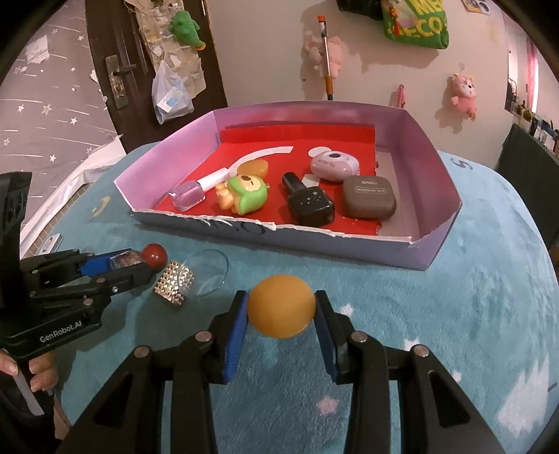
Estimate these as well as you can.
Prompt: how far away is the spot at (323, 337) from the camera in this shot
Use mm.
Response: The spot at (323, 337) sits about 88mm away.

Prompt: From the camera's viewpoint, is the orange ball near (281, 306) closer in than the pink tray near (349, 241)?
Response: yep

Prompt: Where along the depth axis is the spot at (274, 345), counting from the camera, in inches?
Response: It's 4.9in away.

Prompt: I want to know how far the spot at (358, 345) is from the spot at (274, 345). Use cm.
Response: It's about 6.8cm.

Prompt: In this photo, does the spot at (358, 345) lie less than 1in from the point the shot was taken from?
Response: nope

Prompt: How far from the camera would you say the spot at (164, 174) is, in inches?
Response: About 9.9in.

